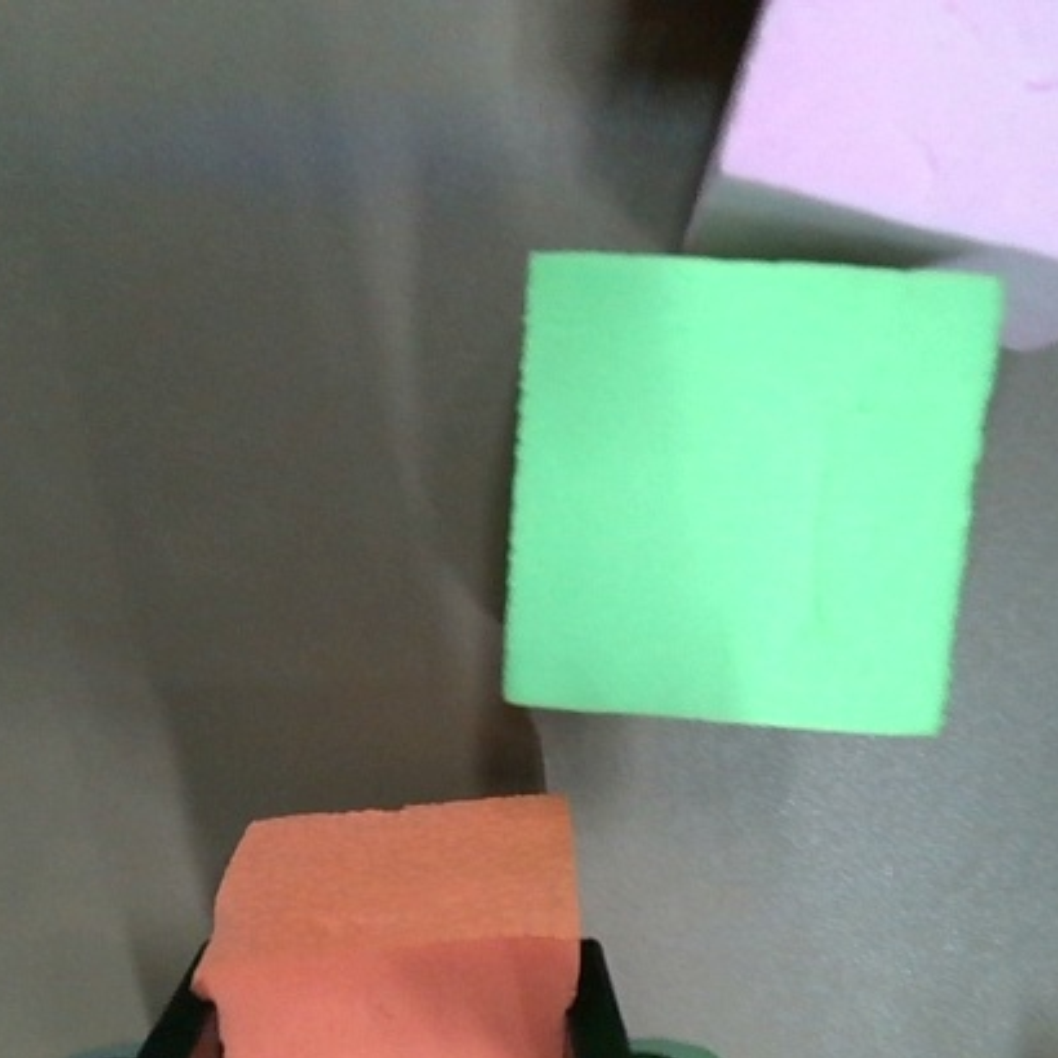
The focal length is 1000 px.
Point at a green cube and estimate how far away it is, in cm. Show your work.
Location: (747, 494)
Endpoints: (514, 474), (972, 508)
Size in pixels = sqrt((972 - 514)^2 + (508 - 474)^2) = 459 px
Actual size ≈ 5.9 cm
Depth = focal length * actual size / size in pixels = 1000 * 5.9 / 459 = 12.9 cm
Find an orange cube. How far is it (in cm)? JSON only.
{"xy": [390, 994], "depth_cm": 13.3}
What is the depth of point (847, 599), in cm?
13.1
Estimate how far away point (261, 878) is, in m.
0.153
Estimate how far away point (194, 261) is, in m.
0.190
